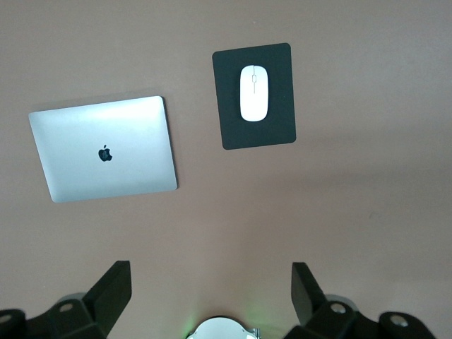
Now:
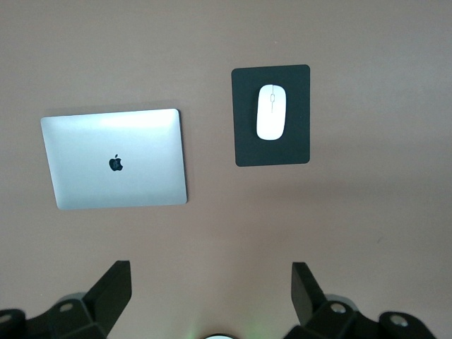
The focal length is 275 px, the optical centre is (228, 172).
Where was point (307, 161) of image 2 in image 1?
[293, 140]
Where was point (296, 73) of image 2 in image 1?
[276, 52]
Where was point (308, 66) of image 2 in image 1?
[288, 44]
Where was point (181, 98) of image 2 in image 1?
[165, 85]
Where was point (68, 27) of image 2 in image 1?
[47, 20]
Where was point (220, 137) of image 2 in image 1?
[206, 121]
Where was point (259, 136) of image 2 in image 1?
[244, 118]
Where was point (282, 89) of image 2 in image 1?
[264, 69]
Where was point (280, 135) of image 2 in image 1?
[264, 116]
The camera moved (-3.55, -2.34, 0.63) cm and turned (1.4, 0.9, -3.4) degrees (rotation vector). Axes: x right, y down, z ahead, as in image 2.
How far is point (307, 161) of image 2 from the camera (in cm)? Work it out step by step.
Match in image 1: (293, 140)
Lens distortion: small
With the camera's turn undone = (293, 140) rotated by (-1.4, -0.9, 3.4) degrees = (290, 151)
Parallax in x = 290 - 307 = -17 px
Pixels from centre = 290 - 228 = 62 px
Depth = (focal length * move right - pixels from centre * move ahead) / parallax = (275 * (-3.55) - 62 * 0.63) / (-17) = (-976.25 - 39.06) / (-17) = -1015.31 / (-17) = 59.7 cm
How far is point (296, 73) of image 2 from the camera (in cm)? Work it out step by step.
Match in image 1: (276, 52)
Lens distortion: small
With the camera's turn undone = (276, 52) rotated by (-1.4, -0.9, 3.4) degrees = (278, 63)
Parallax in x = 278 - 296 = -18 px
Pixels from centre = 278 - 228 = 50 px
Depth = (focal length * move right - pixels from centre * move ahead) / parallax = (275 * (-3.55) - 50 * 0.63) / (-18) = (-976.25 - 31.5) / (-18) = -1007.75 / (-18) = 56.0 cm
